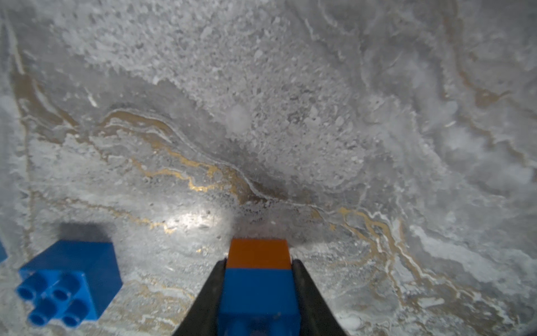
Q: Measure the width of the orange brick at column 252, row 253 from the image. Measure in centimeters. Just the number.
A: 1.4
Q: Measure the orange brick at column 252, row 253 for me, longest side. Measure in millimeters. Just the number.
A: 29
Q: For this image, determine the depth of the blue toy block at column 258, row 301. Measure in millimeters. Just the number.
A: 70
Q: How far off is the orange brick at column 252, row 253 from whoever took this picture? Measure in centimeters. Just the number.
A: 9.0
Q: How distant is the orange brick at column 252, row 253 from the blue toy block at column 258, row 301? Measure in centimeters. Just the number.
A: 2.1
